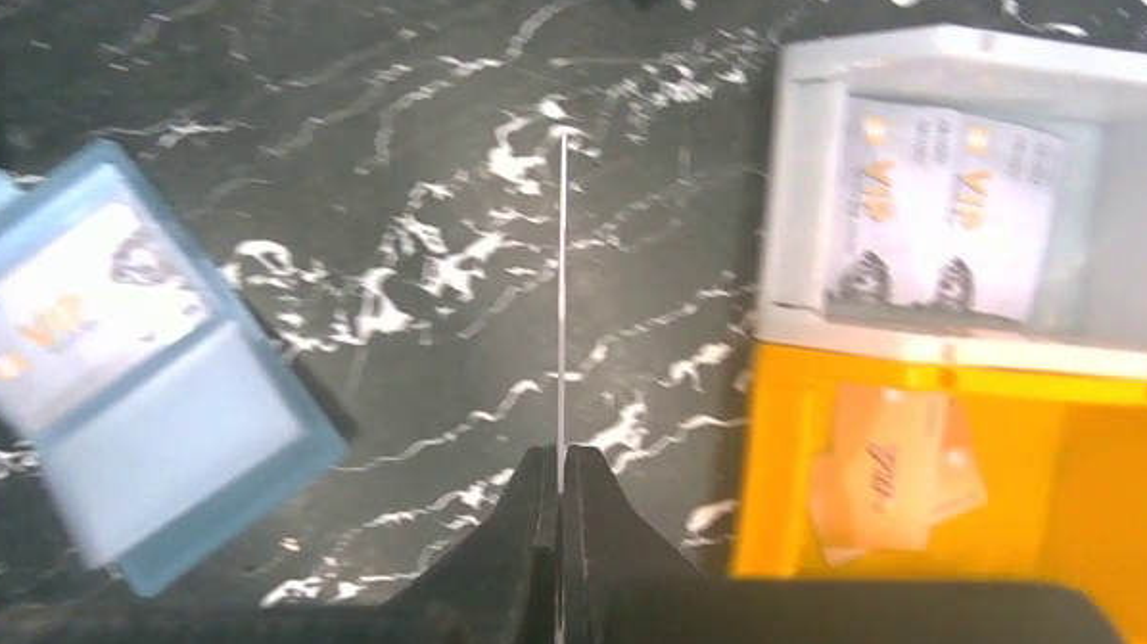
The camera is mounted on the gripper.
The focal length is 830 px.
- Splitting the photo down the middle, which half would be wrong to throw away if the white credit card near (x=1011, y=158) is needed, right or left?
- right
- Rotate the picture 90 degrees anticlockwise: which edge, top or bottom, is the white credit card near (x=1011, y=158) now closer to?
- top
